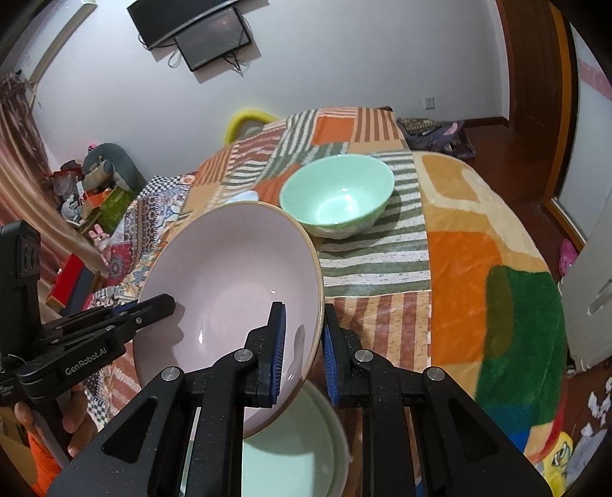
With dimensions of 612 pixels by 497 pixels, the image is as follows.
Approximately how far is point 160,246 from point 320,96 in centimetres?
125.6

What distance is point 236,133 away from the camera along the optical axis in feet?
4.417

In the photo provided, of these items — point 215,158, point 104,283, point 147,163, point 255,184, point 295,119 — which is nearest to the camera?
point 255,184

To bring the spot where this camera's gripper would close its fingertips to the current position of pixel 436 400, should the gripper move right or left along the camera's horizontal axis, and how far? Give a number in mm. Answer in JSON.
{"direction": "right", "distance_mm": 40}

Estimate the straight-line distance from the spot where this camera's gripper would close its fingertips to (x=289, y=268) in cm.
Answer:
3.2

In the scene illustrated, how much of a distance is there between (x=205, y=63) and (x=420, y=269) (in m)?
1.465

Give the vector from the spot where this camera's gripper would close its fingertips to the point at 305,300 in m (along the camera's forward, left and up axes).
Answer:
(-0.003, -0.002, 0.012)

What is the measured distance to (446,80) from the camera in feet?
3.555

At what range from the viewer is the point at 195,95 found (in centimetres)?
112.5

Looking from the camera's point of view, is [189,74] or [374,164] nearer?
[374,164]

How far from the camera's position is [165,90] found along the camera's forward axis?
1046mm

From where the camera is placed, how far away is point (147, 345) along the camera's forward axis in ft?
0.480

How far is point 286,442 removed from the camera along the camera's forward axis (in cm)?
15.6

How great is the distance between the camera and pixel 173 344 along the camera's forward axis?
15.9 centimetres

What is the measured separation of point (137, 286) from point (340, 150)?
71.9 cm

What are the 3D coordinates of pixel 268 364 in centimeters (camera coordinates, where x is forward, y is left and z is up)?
(7.5, 1.1, -3.8)

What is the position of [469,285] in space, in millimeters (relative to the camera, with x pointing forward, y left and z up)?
(181, -161, -30)

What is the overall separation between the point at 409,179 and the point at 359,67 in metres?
1.322

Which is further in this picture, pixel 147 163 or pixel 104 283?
pixel 147 163

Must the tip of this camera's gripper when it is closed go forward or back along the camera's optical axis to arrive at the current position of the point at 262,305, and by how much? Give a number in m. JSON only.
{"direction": "forward", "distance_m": 0.032}

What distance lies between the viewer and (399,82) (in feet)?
3.755

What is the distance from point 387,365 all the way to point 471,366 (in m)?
0.155

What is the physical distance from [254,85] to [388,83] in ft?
2.809

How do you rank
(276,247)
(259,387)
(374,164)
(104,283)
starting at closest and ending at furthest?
1. (259,387)
2. (276,247)
3. (374,164)
4. (104,283)

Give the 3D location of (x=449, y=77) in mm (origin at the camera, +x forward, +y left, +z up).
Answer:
(1058, -1066, 1257)

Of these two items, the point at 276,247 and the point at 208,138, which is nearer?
the point at 276,247

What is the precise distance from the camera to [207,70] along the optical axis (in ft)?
3.340
